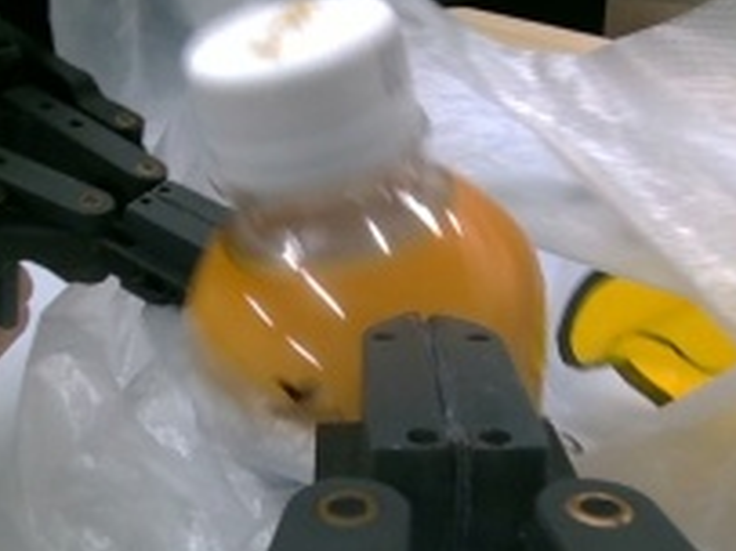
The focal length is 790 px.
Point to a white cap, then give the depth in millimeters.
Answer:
[295, 67], 102 millimeters

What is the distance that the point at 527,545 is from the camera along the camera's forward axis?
2.74 inches

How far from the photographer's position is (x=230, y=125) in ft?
0.35

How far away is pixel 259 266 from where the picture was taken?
114 mm

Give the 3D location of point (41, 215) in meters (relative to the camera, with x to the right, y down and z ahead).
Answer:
(-0.073, -0.013, 0.176)

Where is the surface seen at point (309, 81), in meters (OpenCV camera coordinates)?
(-0.007, -0.025, 0.103)

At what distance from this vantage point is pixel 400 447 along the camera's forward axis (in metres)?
0.07

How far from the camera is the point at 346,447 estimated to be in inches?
3.42

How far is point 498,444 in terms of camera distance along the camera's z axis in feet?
0.25

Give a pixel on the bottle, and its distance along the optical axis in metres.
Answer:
(368, 280), 0.098 metres

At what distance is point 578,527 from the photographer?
6.5 centimetres

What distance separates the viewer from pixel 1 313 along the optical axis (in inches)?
8.03
